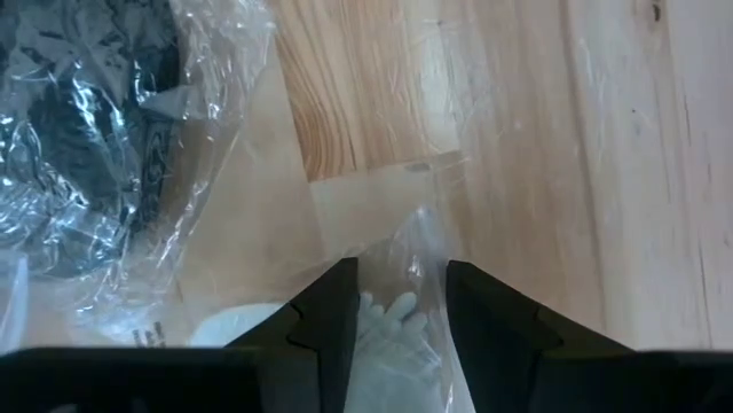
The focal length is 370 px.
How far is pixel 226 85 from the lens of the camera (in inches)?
3.92

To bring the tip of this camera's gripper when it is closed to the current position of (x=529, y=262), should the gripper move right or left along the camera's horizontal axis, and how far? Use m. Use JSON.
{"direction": "right", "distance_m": 0.037}

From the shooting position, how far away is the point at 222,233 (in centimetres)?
10.5

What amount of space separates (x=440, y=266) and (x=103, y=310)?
98 millimetres

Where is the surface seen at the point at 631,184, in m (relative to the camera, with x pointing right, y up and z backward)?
(0.076, 0.007, -0.106)

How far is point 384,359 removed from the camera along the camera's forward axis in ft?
0.366

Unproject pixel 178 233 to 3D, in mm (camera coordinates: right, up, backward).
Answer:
(-53, -7, -104)

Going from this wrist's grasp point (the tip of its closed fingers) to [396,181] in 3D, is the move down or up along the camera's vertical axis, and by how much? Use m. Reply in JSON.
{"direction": "up", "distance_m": 0.026}

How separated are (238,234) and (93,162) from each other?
0.039m

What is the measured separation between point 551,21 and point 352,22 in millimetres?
54

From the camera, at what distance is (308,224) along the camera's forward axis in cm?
10.6

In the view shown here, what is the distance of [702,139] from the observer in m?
0.105

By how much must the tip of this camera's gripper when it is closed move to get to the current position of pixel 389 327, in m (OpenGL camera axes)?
(-0.004, -0.017, -0.001)

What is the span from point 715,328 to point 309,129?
0.445 ft

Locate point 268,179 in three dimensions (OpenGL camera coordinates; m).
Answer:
(-0.027, 0.008, -0.104)

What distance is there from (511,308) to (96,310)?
4.39 inches

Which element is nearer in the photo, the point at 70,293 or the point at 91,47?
the point at 91,47

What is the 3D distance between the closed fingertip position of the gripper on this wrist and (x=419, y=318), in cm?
1.5

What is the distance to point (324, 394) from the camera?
0.210ft

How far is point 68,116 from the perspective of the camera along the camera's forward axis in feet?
0.286

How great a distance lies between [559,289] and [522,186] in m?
0.033

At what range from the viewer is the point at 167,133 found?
93mm

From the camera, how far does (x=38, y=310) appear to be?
0.349 feet
